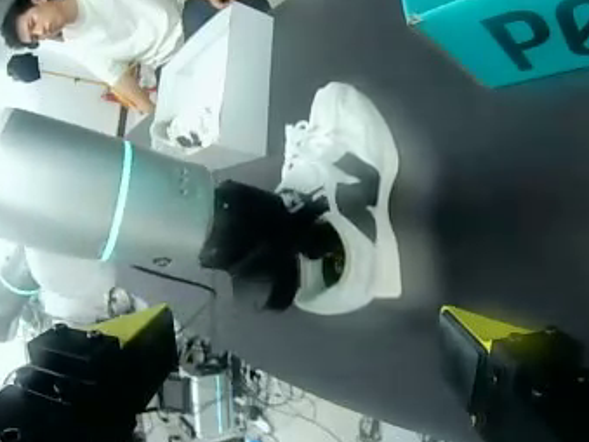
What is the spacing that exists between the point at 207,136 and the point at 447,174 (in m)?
0.488

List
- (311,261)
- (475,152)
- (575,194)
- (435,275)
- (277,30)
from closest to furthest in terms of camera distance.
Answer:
(575,194) < (475,152) < (435,275) < (311,261) < (277,30)

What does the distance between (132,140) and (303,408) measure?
1.476 meters

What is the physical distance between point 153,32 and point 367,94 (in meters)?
1.219

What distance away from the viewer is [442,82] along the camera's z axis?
14.90 inches

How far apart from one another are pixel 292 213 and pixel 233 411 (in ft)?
6.844

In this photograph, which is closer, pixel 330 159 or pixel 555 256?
pixel 555 256

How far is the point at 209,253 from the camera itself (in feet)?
1.024

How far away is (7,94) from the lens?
3.562 metres

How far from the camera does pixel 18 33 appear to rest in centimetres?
94.3

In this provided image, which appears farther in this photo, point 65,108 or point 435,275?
point 65,108

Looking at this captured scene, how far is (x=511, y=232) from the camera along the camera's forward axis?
318 millimetres

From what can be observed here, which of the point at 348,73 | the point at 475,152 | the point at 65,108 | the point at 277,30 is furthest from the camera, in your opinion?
the point at 65,108

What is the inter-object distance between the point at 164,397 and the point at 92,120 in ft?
13.291

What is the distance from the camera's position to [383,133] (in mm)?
427

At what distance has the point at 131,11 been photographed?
1.183m

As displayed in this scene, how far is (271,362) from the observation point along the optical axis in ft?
2.002

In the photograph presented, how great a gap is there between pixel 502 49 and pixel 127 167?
0.313 meters

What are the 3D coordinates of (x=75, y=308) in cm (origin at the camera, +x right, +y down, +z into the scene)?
(-272.9, 116.3, 393.3)

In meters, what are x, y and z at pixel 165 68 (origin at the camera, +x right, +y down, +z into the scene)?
(-0.329, -0.374, 0.828)

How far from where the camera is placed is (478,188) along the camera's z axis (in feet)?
1.137

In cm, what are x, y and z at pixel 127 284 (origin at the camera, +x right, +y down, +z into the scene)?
(-67.7, 27.1, 137.9)

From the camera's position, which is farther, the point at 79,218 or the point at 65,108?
the point at 65,108
